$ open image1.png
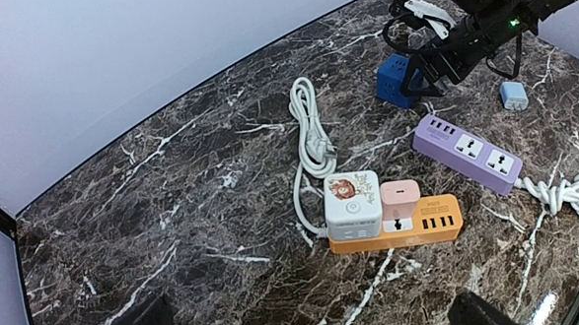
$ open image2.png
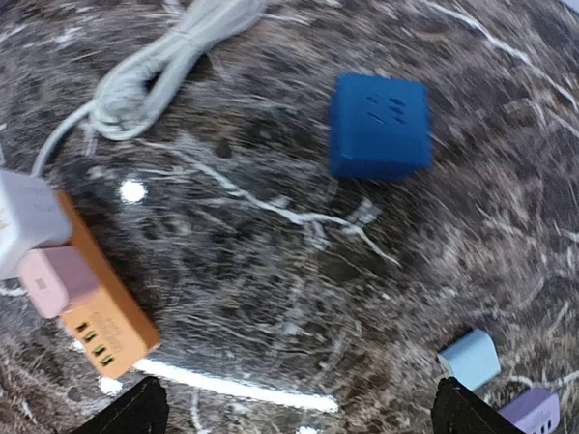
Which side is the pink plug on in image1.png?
right
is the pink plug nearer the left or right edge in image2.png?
left
